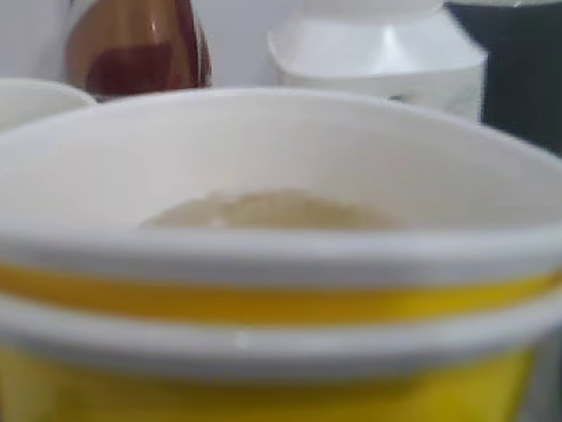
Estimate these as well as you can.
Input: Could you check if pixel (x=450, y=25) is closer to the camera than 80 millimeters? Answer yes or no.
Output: no
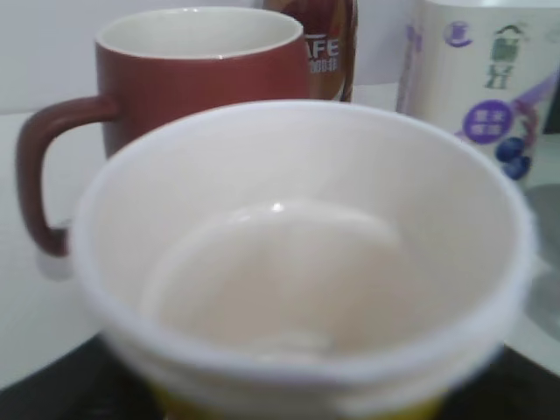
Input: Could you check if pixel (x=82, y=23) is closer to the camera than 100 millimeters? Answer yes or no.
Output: no
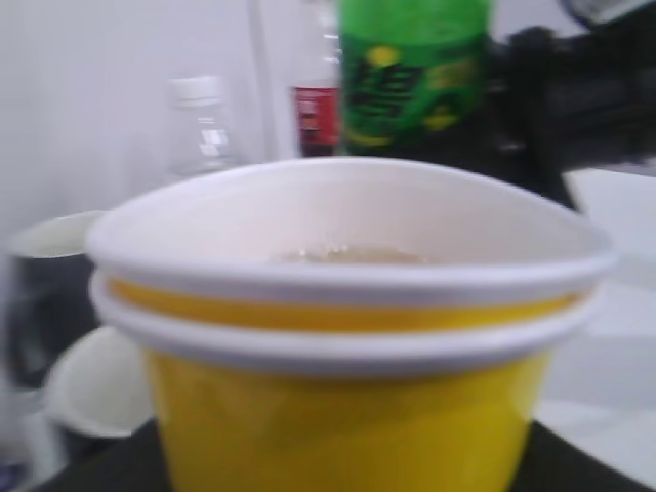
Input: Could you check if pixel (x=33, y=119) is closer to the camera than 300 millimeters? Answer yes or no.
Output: no
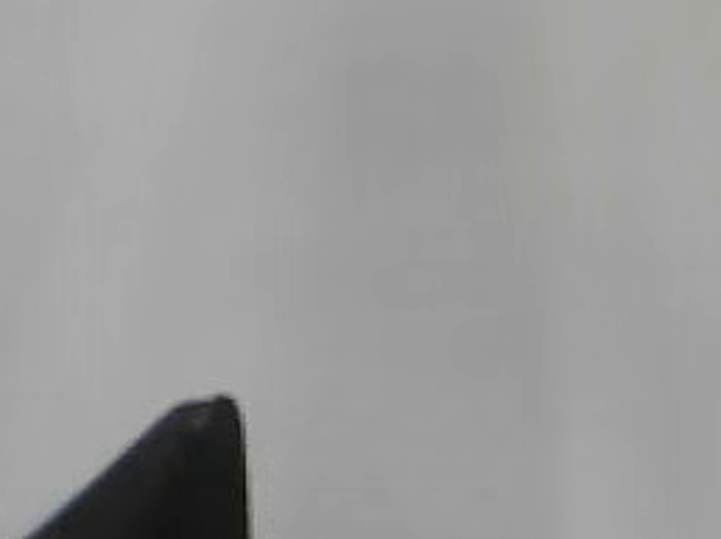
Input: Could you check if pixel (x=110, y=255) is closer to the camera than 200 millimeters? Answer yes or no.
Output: no
